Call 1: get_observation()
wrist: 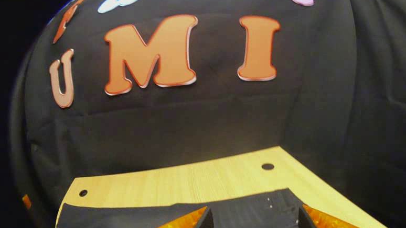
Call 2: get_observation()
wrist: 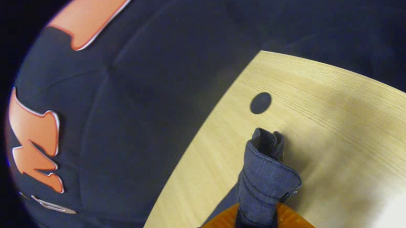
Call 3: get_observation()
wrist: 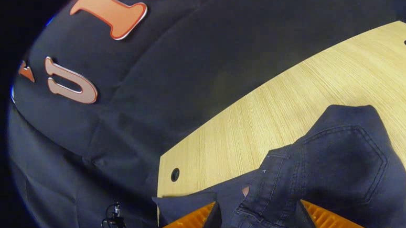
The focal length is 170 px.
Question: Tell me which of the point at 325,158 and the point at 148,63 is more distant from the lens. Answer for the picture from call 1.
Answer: The point at 325,158

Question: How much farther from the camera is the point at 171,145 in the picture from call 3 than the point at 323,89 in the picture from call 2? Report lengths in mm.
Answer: 474 mm

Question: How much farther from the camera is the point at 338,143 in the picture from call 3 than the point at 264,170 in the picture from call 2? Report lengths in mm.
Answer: 25 mm

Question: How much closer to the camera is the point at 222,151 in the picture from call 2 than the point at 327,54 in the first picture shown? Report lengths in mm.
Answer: 214 mm

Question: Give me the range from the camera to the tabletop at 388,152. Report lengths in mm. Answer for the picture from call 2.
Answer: 98 mm

